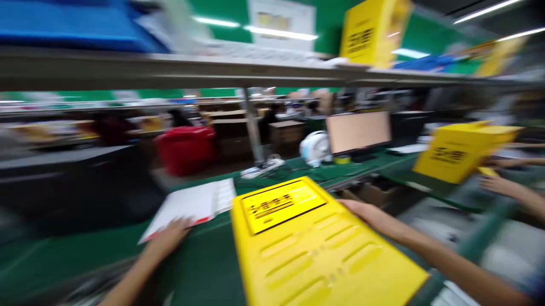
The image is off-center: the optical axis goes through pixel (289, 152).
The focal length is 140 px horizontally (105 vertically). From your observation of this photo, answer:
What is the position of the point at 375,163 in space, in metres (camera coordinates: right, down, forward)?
(0.545, 0.096, 0.868)

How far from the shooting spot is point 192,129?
199.2cm

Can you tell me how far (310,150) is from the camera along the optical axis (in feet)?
2.70

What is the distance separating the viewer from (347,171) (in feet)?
2.65

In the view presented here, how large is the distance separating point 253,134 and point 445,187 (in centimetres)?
99.3

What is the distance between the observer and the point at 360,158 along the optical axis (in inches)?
38.84

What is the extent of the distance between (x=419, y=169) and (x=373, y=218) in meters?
0.66

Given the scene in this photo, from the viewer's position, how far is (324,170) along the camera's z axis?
2.724 ft

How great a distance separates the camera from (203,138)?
2.04m

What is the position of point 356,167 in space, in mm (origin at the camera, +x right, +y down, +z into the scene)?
(412, 124, 852)

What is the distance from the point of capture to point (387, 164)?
2.762 feet

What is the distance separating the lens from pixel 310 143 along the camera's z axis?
31.88 inches

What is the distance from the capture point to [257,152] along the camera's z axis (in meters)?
0.89

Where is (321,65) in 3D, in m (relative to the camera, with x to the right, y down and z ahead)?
(0.118, -0.438, 0.515)
